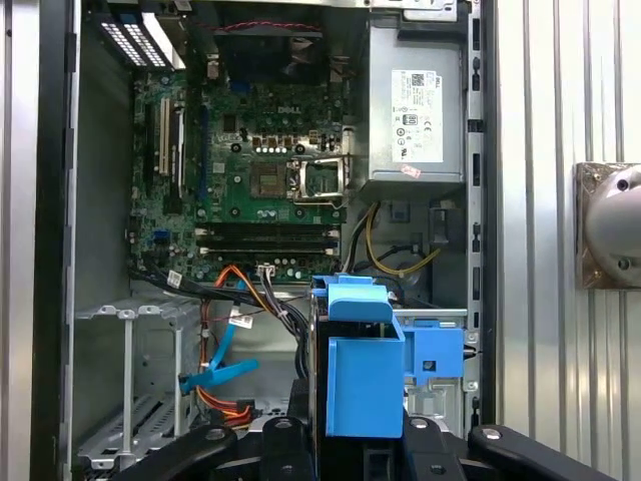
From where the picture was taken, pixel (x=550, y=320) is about 49.5 centimetres away.
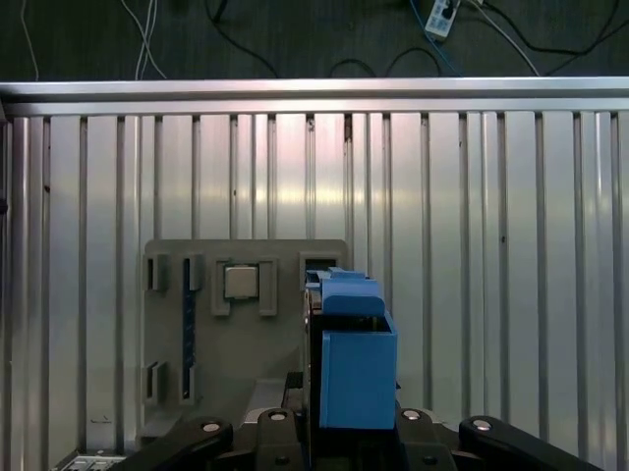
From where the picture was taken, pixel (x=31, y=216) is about 40.9 centimetres away.
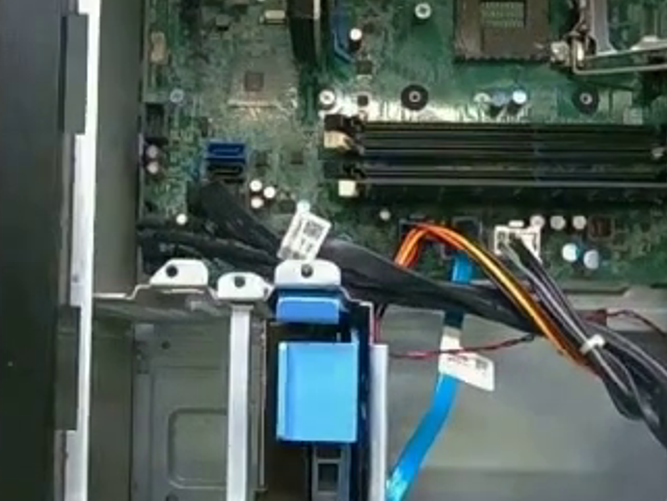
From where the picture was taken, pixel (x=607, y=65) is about 37.3 centimetres away.
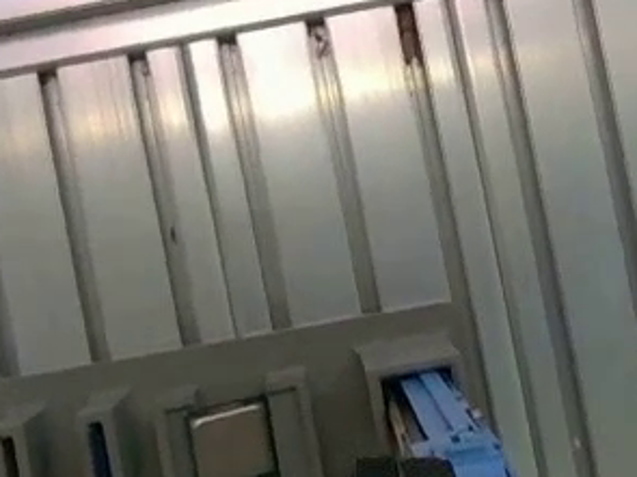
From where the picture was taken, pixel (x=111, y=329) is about 38.1 centimetres away.
